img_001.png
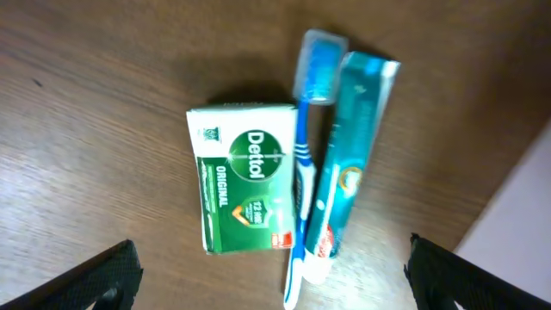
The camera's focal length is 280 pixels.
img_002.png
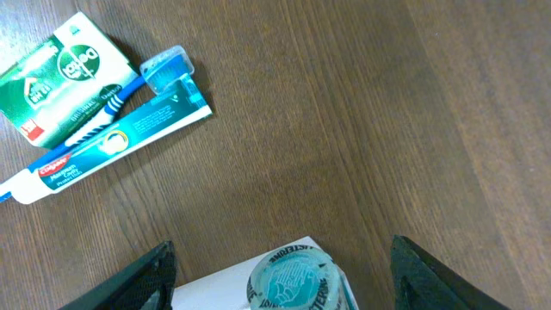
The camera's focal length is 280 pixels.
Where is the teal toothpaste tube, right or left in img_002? left
